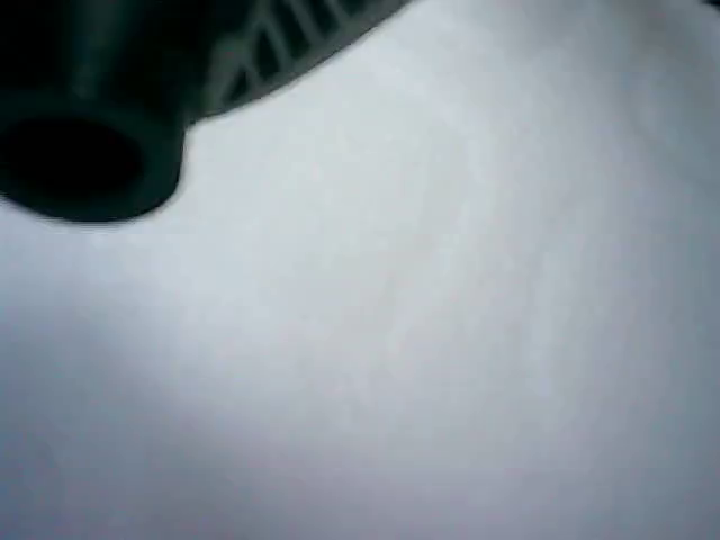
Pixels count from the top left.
the point at (718, 258) or the point at (678, 52) farther away = the point at (718, 258)
